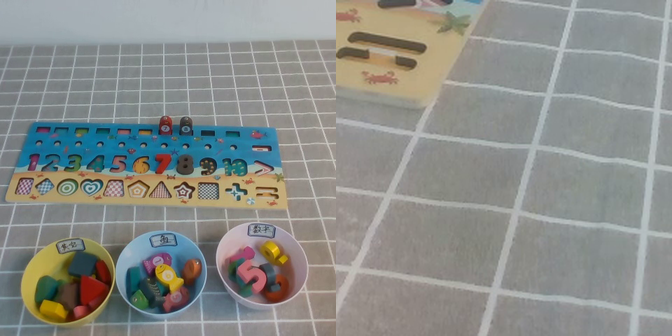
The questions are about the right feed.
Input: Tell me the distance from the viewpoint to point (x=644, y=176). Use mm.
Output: Its depth is about 323 mm.
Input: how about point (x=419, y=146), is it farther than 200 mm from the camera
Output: Yes.
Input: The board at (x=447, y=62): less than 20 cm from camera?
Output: No.
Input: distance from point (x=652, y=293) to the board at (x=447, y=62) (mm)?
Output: Best guess: 150 mm.
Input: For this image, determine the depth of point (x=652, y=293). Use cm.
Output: Somewhere near 27.7 cm.
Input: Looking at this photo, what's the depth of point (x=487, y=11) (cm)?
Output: Roughly 41.4 cm from the viewpoint.
